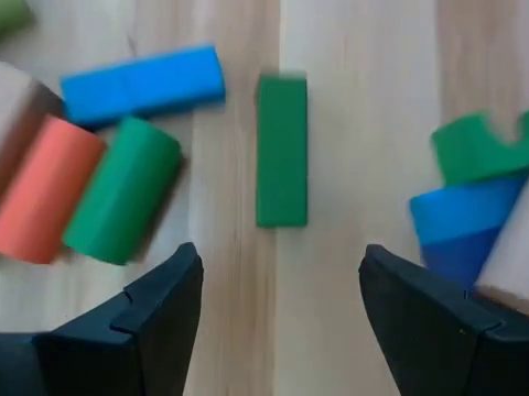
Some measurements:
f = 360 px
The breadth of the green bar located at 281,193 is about 1 in.
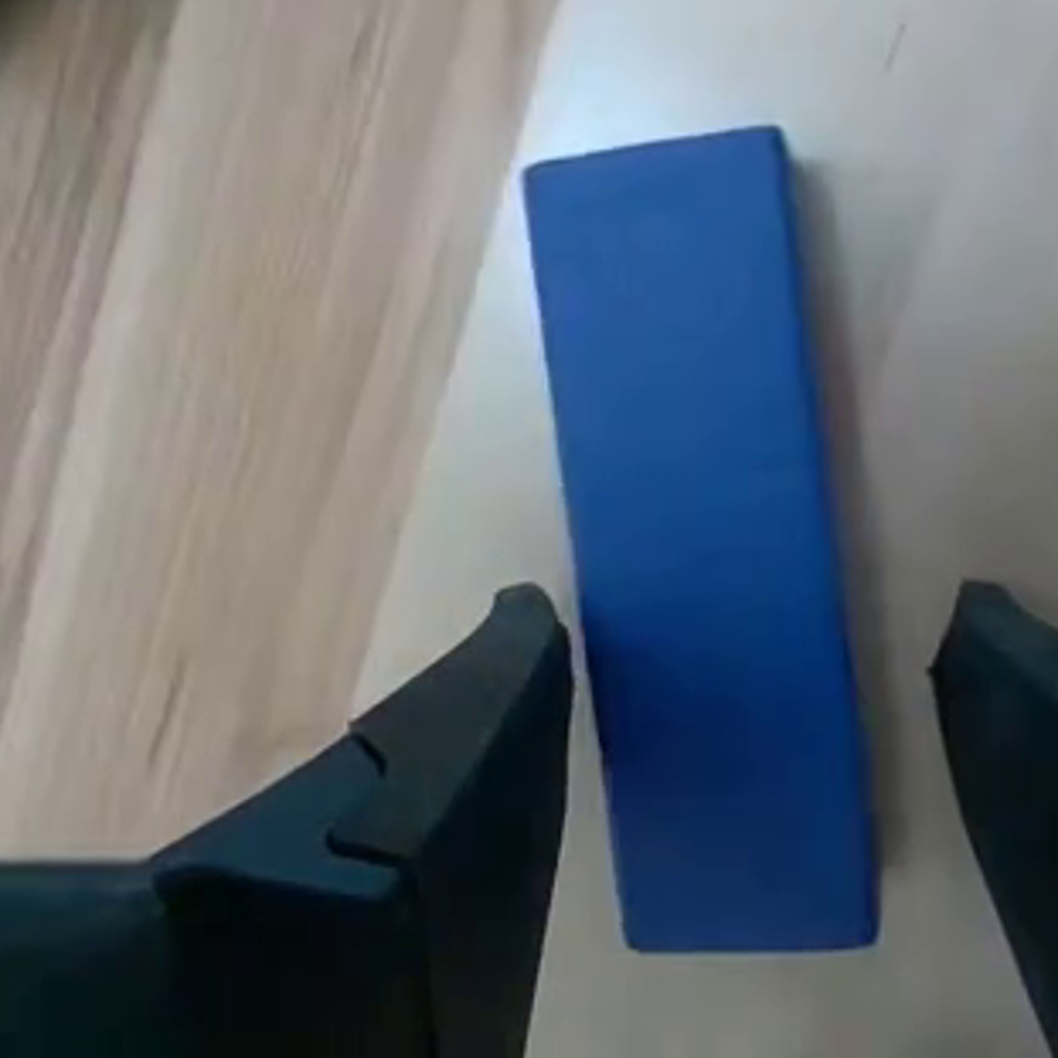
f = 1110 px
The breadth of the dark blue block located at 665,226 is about 1 in.
